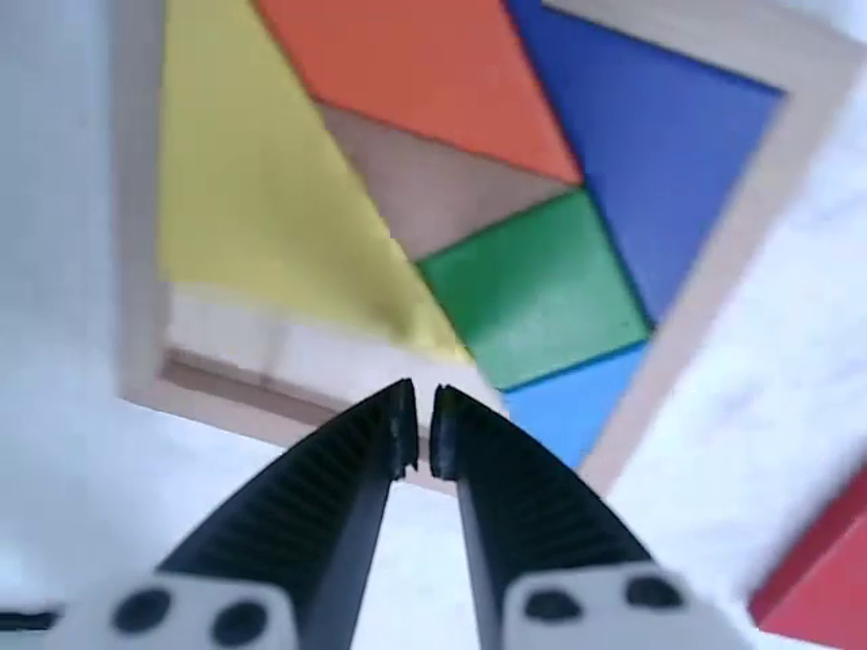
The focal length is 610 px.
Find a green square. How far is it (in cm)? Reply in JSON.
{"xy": [535, 287], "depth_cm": 13.4}
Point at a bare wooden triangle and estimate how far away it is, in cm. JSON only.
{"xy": [427, 190], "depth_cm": 12.6}
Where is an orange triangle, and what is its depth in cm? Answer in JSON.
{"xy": [421, 69], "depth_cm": 11.4}
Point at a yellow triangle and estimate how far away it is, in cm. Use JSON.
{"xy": [251, 190], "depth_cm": 13.0}
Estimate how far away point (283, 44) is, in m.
0.115
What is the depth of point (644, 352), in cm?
14.0
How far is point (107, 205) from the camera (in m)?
0.136
